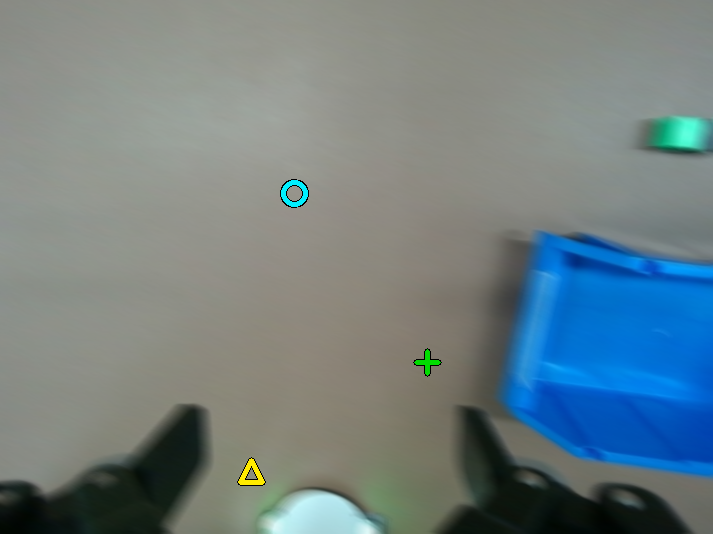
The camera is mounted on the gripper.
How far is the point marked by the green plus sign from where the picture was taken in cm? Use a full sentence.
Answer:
As far as I can tell, the point marked by the green plus sign is 64 cm from the camera.
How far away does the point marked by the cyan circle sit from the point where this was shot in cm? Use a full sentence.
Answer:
The point marked by the cyan circle is at a depth of 59 cm.
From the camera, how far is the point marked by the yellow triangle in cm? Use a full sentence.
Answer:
The point marked by the yellow triangle lies at roughly 71 cm from the camera.
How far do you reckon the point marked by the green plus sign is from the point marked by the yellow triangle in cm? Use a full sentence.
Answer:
Measured in 3D, the distance from the point marked by the green plus sign to the point marked by the yellow triangle is 35 cm.
